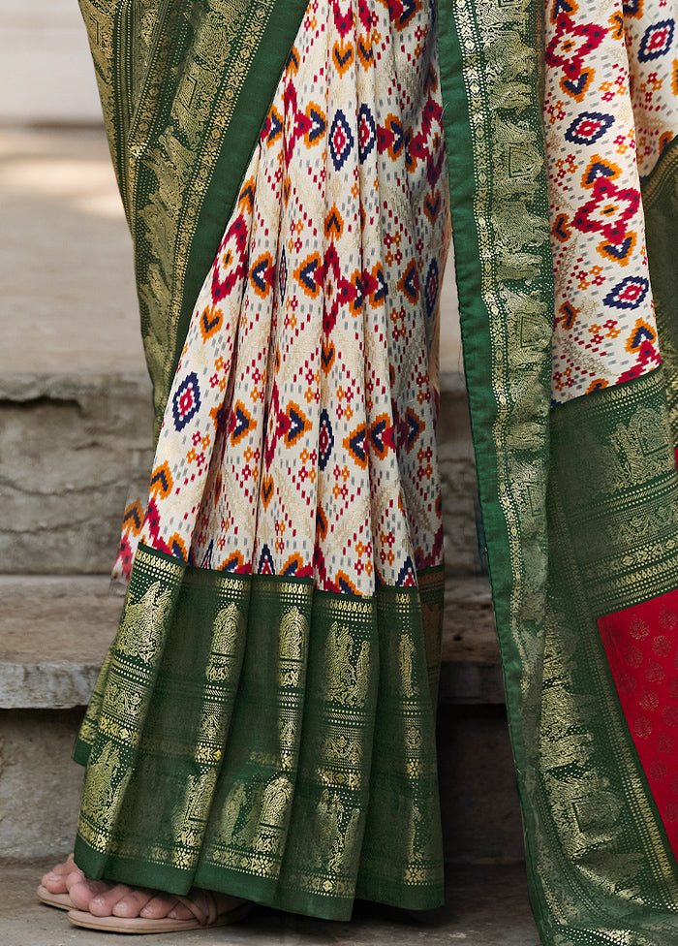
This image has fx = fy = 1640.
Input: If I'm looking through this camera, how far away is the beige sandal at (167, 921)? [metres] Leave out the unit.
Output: 1.32
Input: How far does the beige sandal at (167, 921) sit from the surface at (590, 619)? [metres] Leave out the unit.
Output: 0.42
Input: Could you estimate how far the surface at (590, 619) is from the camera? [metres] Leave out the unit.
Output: 1.35
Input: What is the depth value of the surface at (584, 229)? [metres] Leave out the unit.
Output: 1.33
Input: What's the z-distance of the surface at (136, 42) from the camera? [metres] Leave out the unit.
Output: 1.39
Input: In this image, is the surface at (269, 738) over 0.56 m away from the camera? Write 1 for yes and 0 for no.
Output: 1
